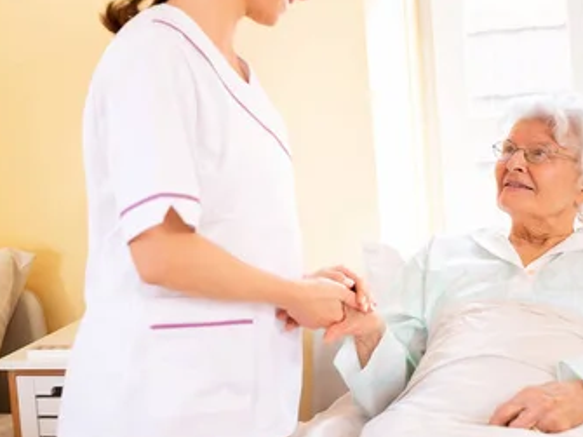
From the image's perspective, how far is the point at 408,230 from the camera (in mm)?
2521

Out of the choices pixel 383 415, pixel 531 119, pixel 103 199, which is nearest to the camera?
pixel 103 199

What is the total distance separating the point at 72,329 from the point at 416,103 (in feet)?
3.53

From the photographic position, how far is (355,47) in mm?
2309

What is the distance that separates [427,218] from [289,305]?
1407 mm

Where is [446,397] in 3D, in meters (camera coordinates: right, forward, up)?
(0.26, 1.62, -0.30)

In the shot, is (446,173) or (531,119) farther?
(446,173)

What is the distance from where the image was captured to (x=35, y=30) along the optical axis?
100.0 inches

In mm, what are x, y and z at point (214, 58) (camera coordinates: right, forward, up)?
(-100, 1257, 208)

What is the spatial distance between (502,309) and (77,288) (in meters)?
1.23

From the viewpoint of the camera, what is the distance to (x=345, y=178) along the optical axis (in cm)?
234

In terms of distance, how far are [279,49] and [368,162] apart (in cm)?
35

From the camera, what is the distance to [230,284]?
1.20m

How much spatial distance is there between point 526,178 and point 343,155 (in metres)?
0.54

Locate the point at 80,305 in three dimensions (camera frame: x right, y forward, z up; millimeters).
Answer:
(-556, 2593, -229)

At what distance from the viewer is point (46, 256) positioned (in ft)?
8.53

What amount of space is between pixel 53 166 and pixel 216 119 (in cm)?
143

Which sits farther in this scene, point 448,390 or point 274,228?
point 448,390

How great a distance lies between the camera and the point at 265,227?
4.25 feet

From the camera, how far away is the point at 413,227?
8.41 feet

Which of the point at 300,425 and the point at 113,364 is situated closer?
the point at 113,364

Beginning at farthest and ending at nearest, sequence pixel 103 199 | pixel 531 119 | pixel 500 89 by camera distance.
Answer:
1. pixel 500 89
2. pixel 531 119
3. pixel 103 199

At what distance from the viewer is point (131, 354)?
1238mm
